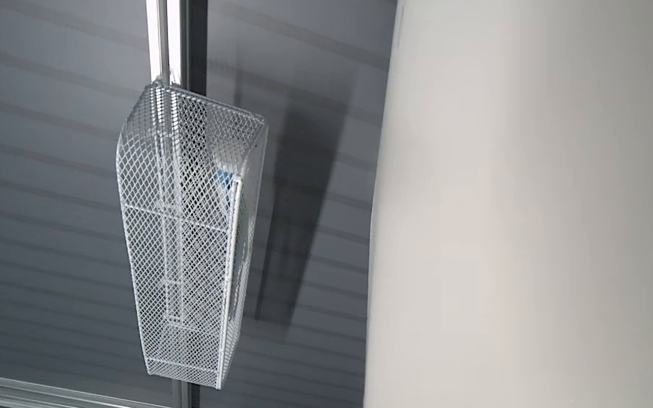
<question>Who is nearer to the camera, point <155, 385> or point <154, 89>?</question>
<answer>point <154, 89></answer>
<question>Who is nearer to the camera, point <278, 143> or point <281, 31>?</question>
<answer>point <281, 31></answer>
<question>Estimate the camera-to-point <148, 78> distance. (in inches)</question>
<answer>about 17.6 in</answer>
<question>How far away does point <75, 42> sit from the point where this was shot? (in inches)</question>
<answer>about 17.1 in</answer>
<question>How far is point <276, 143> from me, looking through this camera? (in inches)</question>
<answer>about 18.4 in</answer>
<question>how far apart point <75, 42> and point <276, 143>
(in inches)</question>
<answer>about 8.4 in</answer>
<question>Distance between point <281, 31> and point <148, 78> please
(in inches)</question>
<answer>about 6.1 in</answer>
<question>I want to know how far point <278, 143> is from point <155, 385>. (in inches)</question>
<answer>about 25.5 in</answer>
